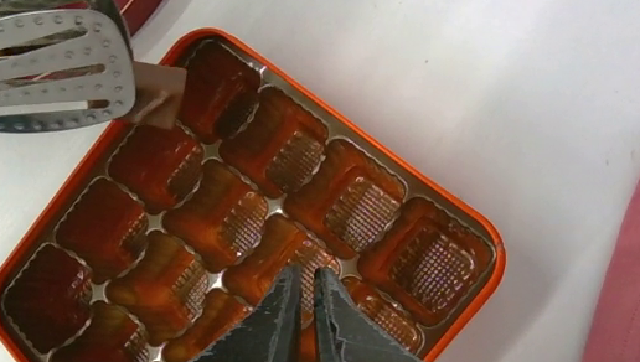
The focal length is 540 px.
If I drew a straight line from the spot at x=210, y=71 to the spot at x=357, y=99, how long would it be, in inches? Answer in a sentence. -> The actual distance between the spot at x=210, y=71 and the spot at x=357, y=99 is close to 3.1 in.
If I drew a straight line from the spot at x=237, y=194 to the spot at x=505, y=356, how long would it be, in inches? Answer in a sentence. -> The actual distance between the spot at x=237, y=194 and the spot at x=505, y=356 is close to 6.0 in.
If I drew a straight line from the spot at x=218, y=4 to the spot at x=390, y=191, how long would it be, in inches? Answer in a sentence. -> The actual distance between the spot at x=218, y=4 and the spot at x=390, y=191 is close to 6.4 in.
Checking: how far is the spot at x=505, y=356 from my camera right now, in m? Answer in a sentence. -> Measured from the camera, the spot at x=505, y=356 is 0.242 m away.
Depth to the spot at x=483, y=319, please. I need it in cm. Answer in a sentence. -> In camera coordinates, the spot at x=483, y=319 has a depth of 24.8 cm.
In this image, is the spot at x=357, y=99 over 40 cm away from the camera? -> No.
